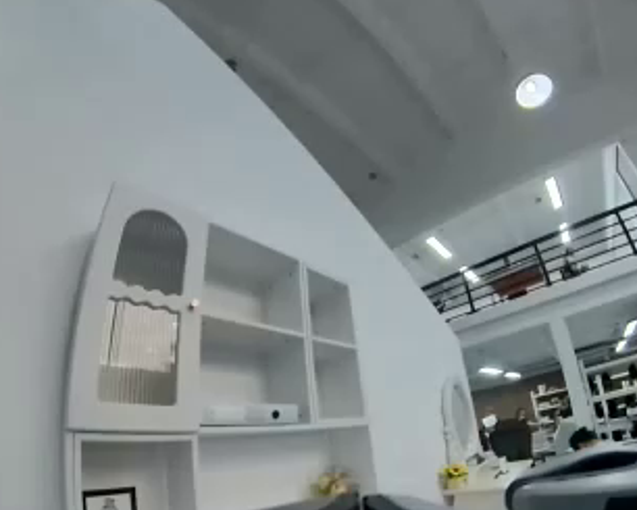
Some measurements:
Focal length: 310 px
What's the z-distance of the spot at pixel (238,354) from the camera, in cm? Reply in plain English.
From where the picture was taken, the spot at pixel (238,354) is about 112.1cm away.
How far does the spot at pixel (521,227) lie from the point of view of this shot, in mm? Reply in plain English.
Seen from the camera, the spot at pixel (521,227) lies at a depth of 5433mm.
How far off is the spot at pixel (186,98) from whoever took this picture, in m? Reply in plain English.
The distance between the lens and the spot at pixel (186,98) is 1.628m.
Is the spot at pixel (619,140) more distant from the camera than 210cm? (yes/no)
yes
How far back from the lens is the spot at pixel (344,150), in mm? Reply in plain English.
Measured from the camera, the spot at pixel (344,150) is 5378mm away.
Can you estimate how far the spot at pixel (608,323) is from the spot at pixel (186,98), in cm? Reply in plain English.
In the real scene, the spot at pixel (186,98) and the spot at pixel (608,323) are separated by 625.9cm, point to point.
